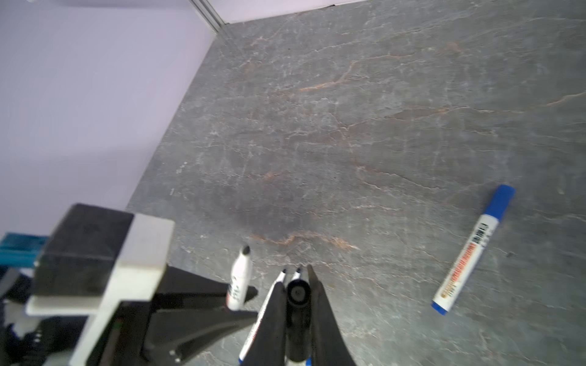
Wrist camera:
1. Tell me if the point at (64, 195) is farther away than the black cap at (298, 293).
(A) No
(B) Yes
(B) Yes
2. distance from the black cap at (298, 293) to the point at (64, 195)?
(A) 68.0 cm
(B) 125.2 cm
(A) 68.0 cm
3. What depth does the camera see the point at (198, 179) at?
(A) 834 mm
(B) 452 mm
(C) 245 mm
(B) 452 mm
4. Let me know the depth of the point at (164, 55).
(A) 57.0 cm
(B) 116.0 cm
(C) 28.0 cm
(A) 57.0 cm
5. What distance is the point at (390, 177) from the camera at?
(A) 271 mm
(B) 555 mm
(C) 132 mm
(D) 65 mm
(A) 271 mm
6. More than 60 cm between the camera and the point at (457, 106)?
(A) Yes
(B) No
(B) No
